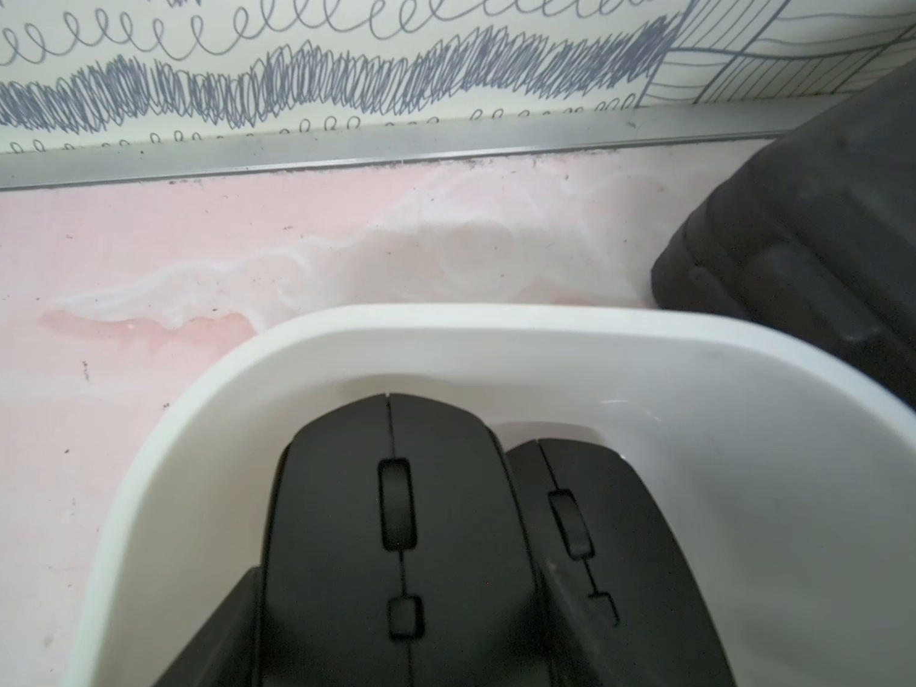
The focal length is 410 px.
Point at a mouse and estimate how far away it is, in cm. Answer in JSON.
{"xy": [402, 617], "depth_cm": 7.3}
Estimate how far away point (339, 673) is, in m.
0.069
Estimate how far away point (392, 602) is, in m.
0.074
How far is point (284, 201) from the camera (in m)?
0.182
